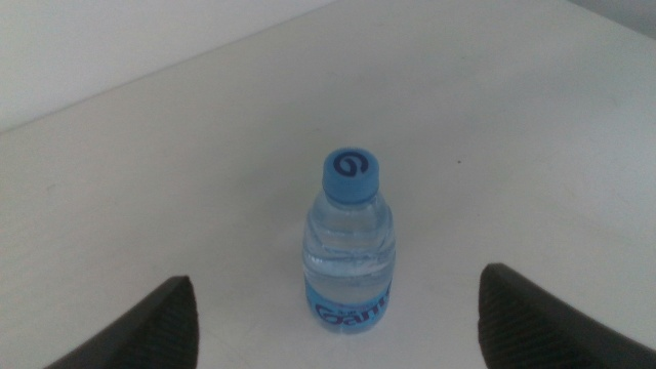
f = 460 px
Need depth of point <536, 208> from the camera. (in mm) 434 millimetres.
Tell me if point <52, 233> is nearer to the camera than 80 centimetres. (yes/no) Yes.
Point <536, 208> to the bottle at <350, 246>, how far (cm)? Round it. 23 centimetres.
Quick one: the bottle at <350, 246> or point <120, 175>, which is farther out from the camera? Point <120, 175>.
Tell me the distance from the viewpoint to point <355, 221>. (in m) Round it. 0.28 metres.
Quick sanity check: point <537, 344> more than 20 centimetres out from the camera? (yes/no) No.
